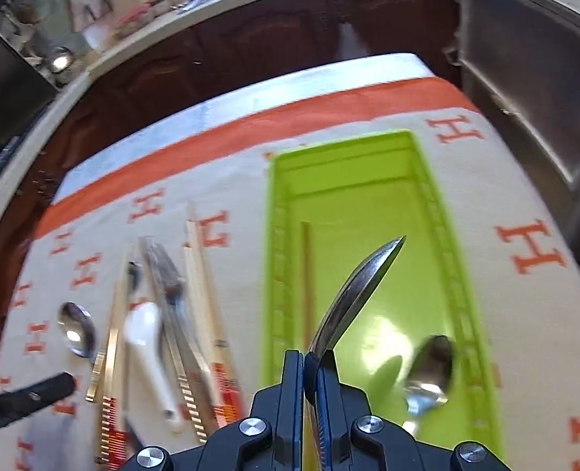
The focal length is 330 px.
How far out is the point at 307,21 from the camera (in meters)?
0.772

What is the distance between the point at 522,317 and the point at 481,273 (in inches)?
1.73

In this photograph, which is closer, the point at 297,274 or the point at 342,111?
the point at 297,274

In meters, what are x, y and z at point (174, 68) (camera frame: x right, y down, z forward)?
(-0.342, -0.504, 0.848)

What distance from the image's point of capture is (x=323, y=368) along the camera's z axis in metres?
0.105

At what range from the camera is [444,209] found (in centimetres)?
18.2

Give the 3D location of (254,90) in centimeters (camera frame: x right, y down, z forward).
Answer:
(-5.6, -22.4, 46.9)

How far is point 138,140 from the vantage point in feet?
1.650

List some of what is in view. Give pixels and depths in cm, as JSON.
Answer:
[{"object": "spoon", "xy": [353, 294], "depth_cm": 11.9}]

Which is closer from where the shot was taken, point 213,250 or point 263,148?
point 213,250

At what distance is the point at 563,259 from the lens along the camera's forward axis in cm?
18.5

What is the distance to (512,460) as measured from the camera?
0.402 feet

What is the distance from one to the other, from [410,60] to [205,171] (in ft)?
1.089

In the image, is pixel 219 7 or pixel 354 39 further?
pixel 354 39

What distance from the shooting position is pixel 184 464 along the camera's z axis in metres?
0.063

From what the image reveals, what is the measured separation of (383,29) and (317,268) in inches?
33.90

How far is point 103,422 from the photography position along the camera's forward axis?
208 mm

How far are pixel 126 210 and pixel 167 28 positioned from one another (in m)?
0.680
